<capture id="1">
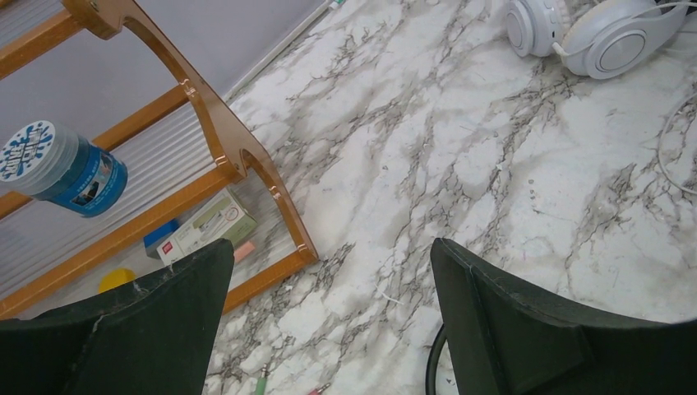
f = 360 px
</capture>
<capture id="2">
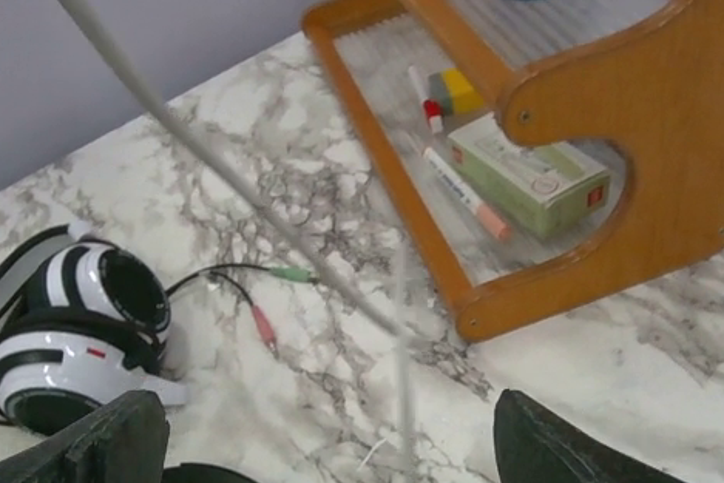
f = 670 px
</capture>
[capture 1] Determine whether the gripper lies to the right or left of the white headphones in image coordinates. Left
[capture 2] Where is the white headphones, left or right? Left
